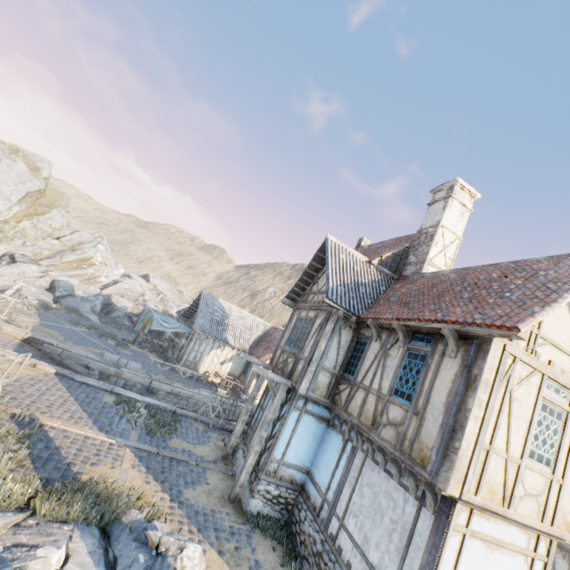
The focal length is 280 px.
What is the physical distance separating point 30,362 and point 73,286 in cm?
1900

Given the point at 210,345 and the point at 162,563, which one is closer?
the point at 162,563

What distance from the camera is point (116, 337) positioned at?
73.3 feet

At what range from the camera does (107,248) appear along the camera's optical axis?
3366cm

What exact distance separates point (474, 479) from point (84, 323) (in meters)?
25.0

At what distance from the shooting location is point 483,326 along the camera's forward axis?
17.9 feet

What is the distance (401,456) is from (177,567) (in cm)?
485

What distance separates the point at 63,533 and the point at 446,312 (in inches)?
352

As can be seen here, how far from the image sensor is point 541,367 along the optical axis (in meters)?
5.94

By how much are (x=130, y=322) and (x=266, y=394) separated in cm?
2473

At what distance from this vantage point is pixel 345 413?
836 cm

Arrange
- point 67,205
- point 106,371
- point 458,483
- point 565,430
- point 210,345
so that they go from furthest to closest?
point 67,205 → point 210,345 → point 106,371 → point 565,430 → point 458,483

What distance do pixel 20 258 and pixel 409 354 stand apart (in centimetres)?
3369

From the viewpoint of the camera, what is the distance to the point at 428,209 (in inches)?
523

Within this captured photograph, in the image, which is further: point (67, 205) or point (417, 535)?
point (67, 205)

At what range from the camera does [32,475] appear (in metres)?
6.34

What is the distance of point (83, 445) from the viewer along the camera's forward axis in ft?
27.6

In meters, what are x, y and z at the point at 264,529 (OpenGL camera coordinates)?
(-0.58, -7.12, -8.30)

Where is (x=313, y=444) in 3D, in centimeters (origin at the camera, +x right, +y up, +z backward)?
(96, -548, -977)

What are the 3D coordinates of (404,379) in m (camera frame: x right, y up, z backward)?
(2.96, -2.34, -7.04)

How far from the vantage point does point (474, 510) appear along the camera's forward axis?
5.44m

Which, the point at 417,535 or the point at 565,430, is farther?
the point at 565,430

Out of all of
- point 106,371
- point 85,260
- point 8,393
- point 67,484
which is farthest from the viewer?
point 85,260
